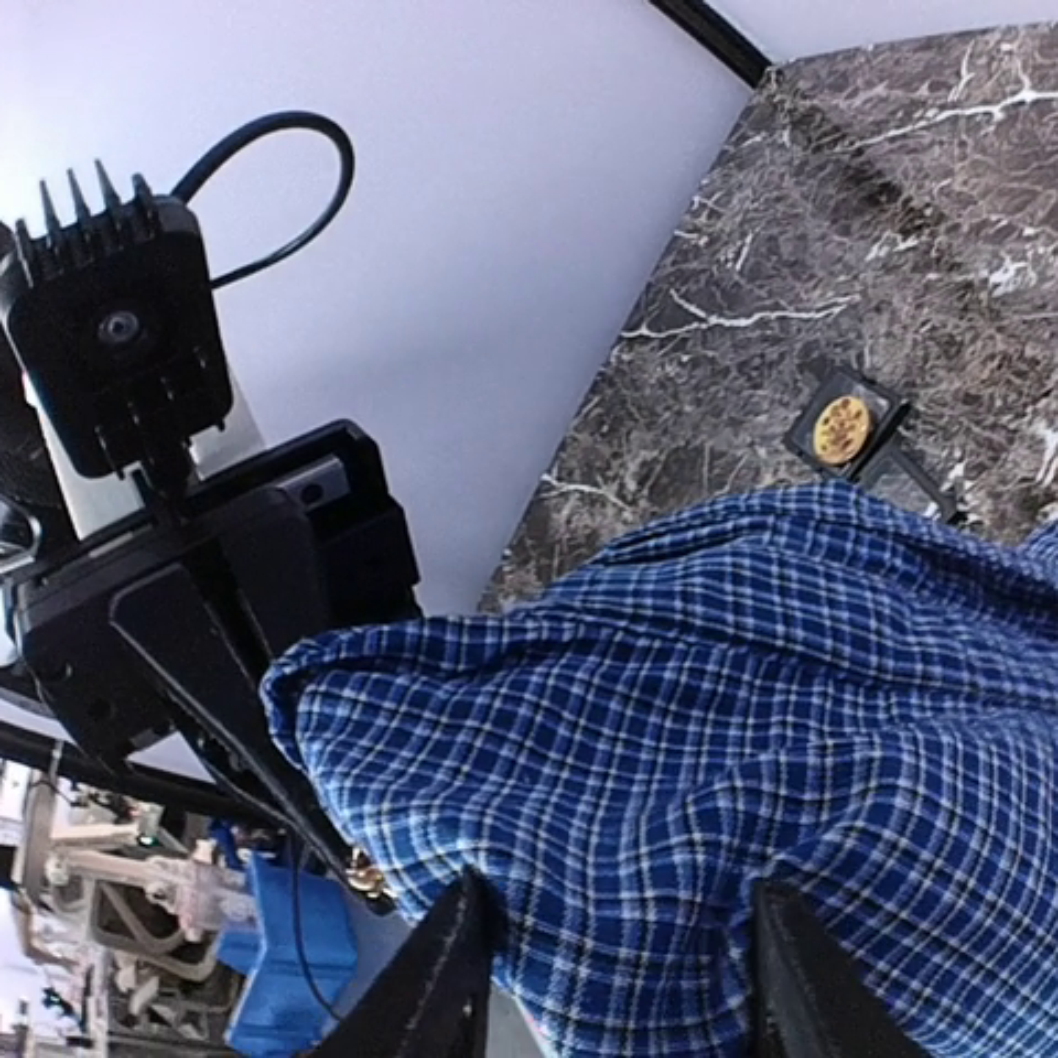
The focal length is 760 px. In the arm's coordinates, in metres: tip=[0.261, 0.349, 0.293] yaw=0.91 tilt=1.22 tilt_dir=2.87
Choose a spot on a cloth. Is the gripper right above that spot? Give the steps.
Cloth: pixel (642, 739)
Spot straight below the gripper: (622, 912)
Offset right in the picture ≈ 0.002 m
Offset up in the picture ≈ 0.025 m
Picture right, in the arm's axes = (cos(yaw), sin(yaw)) = (cos(0.91), sin(0.91)) = (0.614, 0.790)
Picture up, in the arm's axes = (-sin(yaw), cos(yaw)) = (-0.790, 0.614)
Move = offset right * picture right + offset up * picture up = 0.002 * (0.614, 0.790) + 0.025 * (-0.790, 0.614) = (-0.019, 0.017) m
Goal = tip + move = (0.261, 0.349) + (-0.019, 0.017) = (0.242, 0.366) m
Distance to move = sqrt((-0.019)^2 + 0.017^2) = 0.025 m
Lined up (within 0.02 m)? 0.025 >= 0.02, so no
